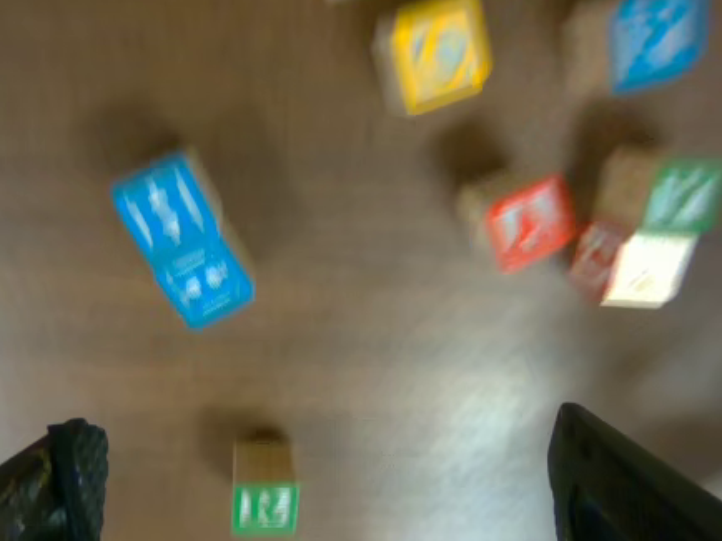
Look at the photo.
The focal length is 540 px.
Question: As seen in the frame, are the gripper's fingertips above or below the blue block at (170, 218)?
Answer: below

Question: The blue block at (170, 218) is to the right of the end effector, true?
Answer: no

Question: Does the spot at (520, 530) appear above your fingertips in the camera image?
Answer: no

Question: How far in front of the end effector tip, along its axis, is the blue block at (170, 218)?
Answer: approximately 10.7 cm

